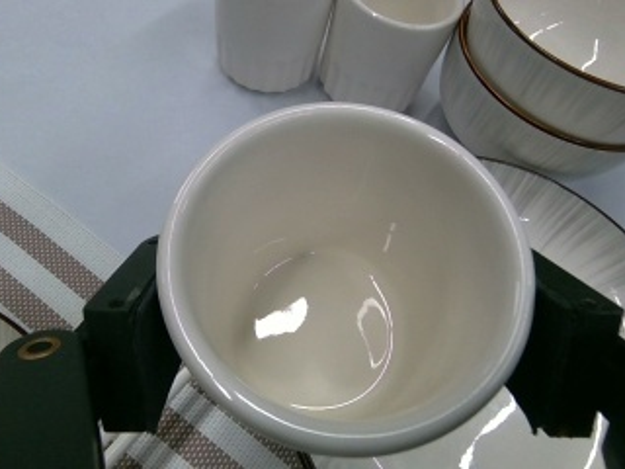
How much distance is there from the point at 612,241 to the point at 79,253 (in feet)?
0.83

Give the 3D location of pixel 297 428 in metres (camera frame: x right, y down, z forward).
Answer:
(-0.002, 0.028, 0.060)

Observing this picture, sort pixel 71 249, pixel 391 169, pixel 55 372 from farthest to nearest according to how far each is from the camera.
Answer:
1. pixel 71 249
2. pixel 391 169
3. pixel 55 372

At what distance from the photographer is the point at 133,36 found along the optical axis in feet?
0.84

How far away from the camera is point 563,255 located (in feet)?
0.71

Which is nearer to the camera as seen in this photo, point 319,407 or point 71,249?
point 319,407

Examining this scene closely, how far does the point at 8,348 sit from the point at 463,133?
216 mm

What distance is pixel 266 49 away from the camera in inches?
8.72

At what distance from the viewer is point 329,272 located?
4.63 inches

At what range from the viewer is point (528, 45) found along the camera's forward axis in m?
0.17

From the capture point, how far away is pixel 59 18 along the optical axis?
25.3 cm

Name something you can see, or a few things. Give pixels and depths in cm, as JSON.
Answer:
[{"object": "white ribbed cup", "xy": [336, 243], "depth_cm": 11.6}]

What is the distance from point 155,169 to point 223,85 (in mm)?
70

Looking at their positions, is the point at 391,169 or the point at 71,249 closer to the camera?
the point at 391,169

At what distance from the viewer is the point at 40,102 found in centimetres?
22.5

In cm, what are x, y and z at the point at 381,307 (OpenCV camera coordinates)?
(1.8, 1.9, 11.3)

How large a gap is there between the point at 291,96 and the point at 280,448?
0.19 meters

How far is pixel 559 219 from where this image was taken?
21.4 cm
